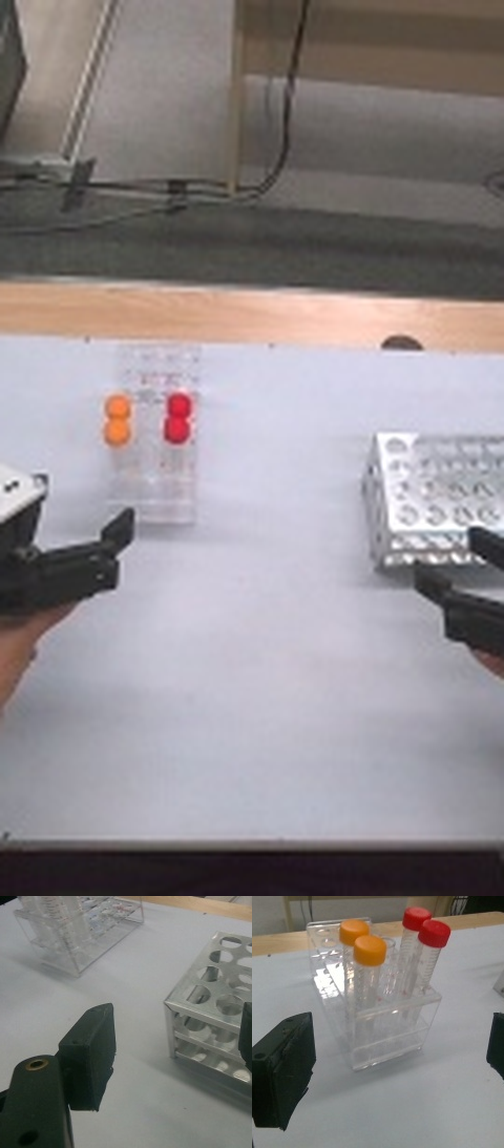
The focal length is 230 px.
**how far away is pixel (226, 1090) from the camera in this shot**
Roughly 0.177 m from the viewpoint.

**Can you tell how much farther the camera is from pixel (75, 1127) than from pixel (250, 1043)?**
Estimated 0.096 m.

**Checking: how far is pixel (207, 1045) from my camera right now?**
Depth: 0.160 m.

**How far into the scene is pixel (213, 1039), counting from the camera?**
0.160 m.

